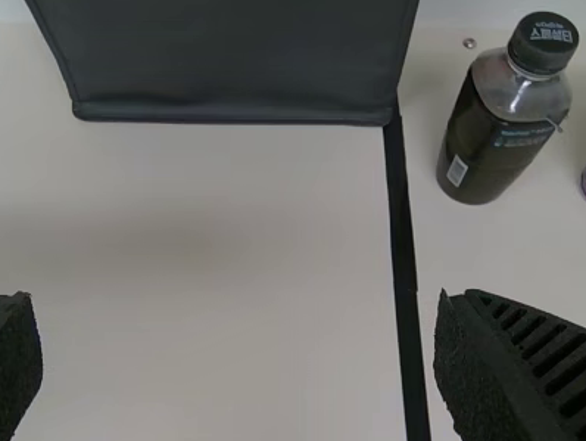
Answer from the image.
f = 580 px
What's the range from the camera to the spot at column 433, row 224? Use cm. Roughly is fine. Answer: 51
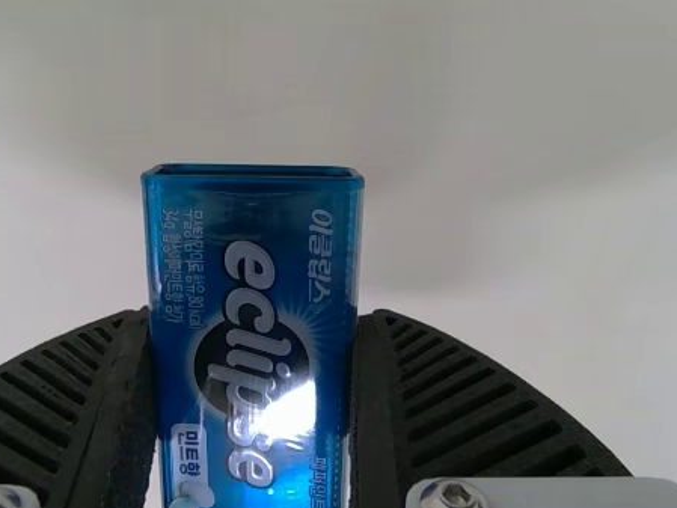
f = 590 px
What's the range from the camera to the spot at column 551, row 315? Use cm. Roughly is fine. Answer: 19
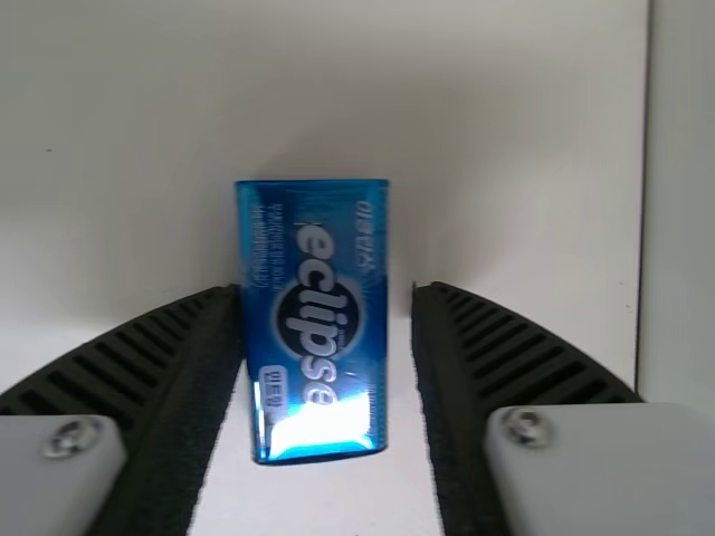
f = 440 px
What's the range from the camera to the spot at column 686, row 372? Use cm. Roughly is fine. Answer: 15
